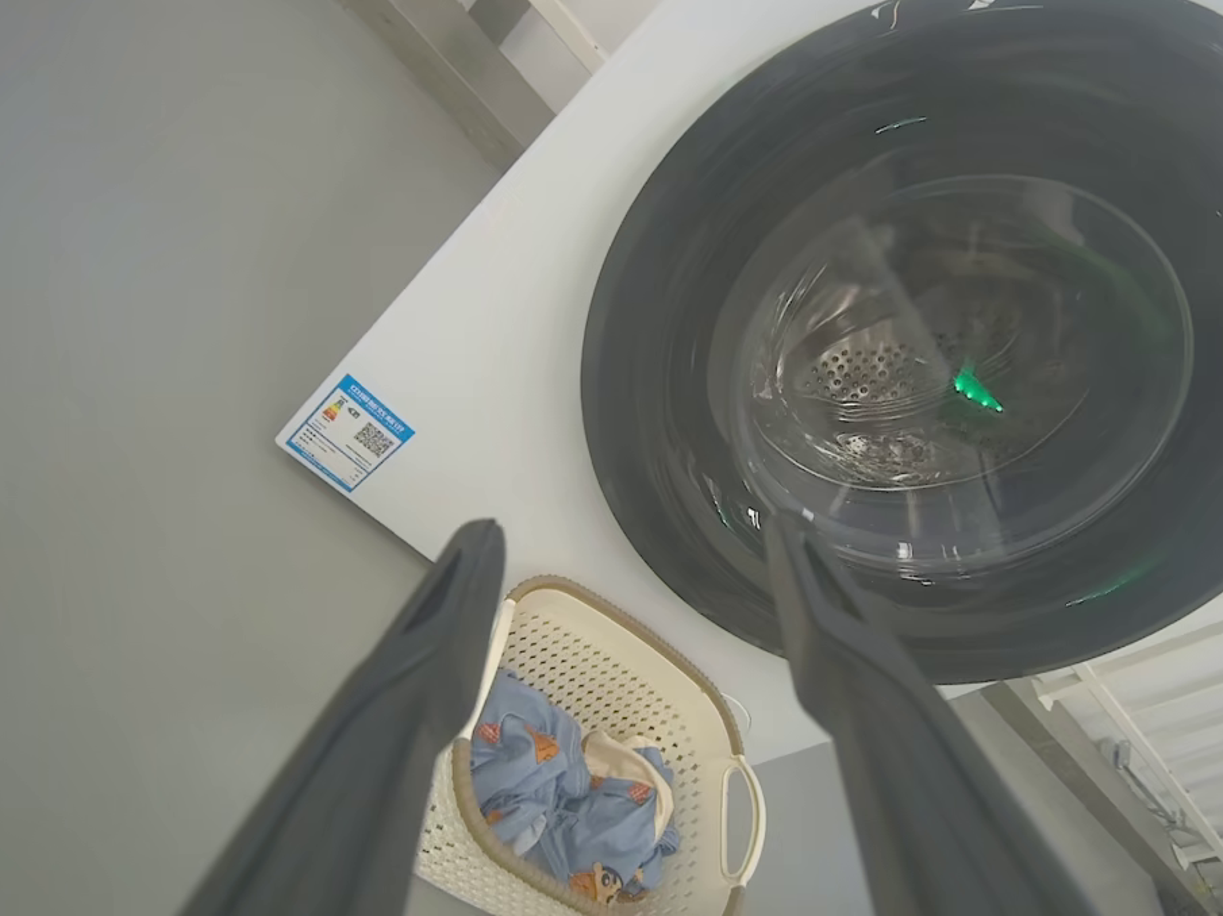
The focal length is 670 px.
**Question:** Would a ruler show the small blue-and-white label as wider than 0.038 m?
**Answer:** yes

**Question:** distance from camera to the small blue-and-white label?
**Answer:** about 0.526 m

